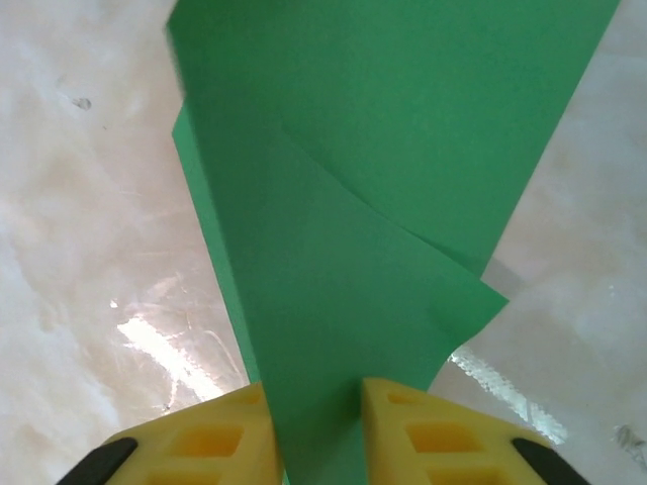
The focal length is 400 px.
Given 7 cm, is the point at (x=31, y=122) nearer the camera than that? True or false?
False

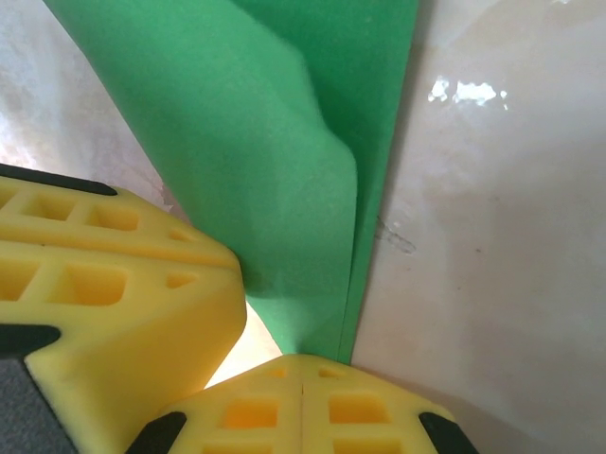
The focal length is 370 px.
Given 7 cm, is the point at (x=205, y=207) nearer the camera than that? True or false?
False

